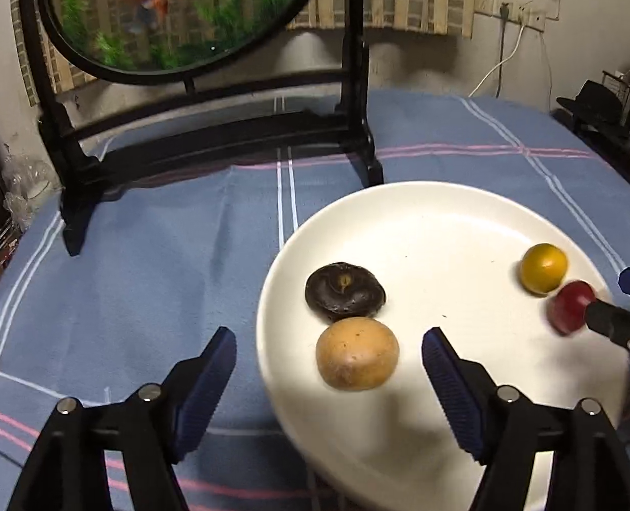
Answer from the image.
Estimate depth: the dark wrinkled fruit at [344, 290]. -> 18.7 cm
For this image, is the camera closer to the spot at pixel [583, 187] or not, when compared with the red fruit at [569, 308]? True or false? -> false
camera to the tan round fruit at [357, 353] distance pls -> 15.2 cm
For this image, determine the depth of the yellow fruit at [542, 268]. -> 18.0 cm
Is the white plate at [430, 211] less than 46 cm away from where the picture was taken? True or false? -> true
Distance of the spot at pixel [93, 230] from the lens? -> 28.9 cm
What is the distance between the camera and the spot at pixel [182, 325]? -> 20.3 cm
Can you measure the white plate at [430, 211] to the dark wrinkled fruit at [344, 290]? -> 11.4 cm
